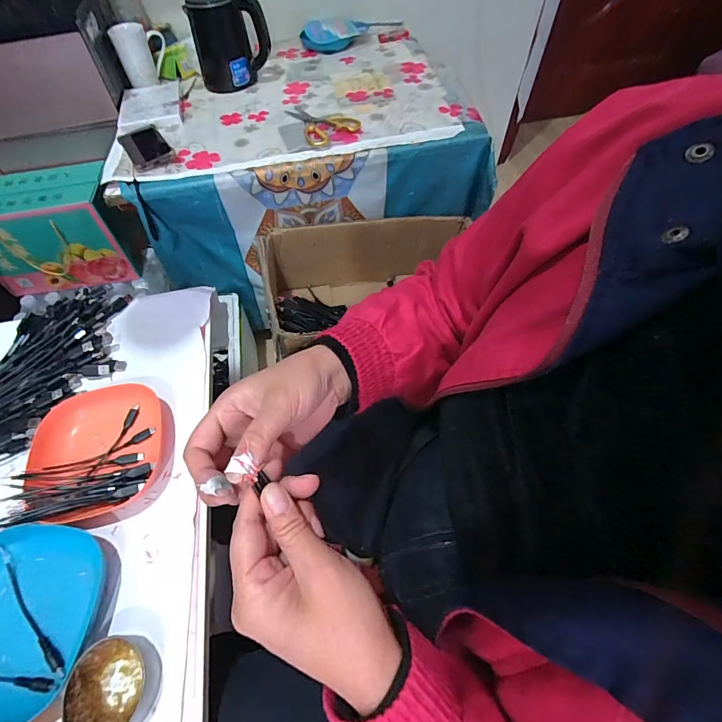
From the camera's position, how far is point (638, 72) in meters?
1.57

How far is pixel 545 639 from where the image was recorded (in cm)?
20.0

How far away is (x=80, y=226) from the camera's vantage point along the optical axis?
782 millimetres

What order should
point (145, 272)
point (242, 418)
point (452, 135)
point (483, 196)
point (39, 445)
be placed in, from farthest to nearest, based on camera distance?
point (145, 272)
point (483, 196)
point (452, 135)
point (39, 445)
point (242, 418)

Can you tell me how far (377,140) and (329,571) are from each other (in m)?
0.73

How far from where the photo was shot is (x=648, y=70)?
1573 mm

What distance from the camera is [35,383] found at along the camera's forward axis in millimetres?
459

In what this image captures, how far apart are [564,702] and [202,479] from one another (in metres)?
0.22

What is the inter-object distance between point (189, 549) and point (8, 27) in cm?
107.6

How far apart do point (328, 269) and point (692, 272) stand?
747 mm

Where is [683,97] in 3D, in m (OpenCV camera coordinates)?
(0.165, -0.138, 0.211)

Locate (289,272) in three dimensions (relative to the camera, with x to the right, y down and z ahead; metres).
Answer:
(-0.163, -0.204, 0.862)

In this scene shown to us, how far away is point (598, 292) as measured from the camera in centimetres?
20.7

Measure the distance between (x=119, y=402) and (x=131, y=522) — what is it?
133 mm

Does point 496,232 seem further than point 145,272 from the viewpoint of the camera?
No

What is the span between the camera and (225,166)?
0.69 meters

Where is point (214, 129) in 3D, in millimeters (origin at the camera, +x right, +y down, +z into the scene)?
(-308, -488, 762)

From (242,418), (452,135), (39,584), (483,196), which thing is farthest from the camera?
(483,196)

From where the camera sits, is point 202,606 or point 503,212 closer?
point 503,212

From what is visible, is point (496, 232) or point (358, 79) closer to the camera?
point (496, 232)

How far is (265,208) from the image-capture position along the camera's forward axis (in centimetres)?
74.1

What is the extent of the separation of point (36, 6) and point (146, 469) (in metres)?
0.99

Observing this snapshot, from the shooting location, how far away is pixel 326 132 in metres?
0.73
